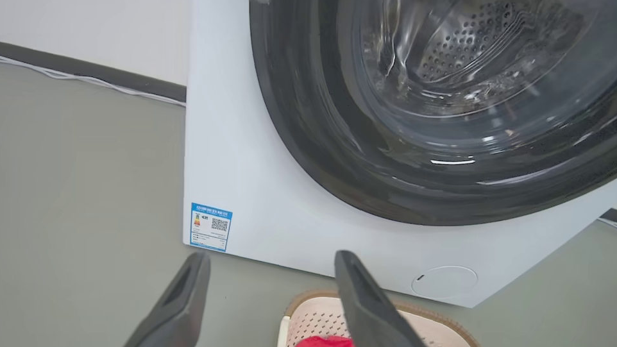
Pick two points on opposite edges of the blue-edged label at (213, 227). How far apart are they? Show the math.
Actual size ≈ 6.6 cm
Opposite edges: (189, 223), (229, 231)
Apparent size = √((229 - 189)² + (231 - 223)²) = 41 px
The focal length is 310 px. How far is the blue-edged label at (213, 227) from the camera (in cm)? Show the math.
Depth = focal length × actual size / apparent size = 310 × 6.6 / 41 = 49.9 cm
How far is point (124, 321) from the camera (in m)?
0.461
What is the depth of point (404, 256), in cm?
51.8
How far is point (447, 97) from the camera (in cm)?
36.6
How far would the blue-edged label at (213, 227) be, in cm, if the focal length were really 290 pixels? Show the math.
Depth = focal length × actual size / apparent size = 290 × 6.6 / 41 = 46.7 cm
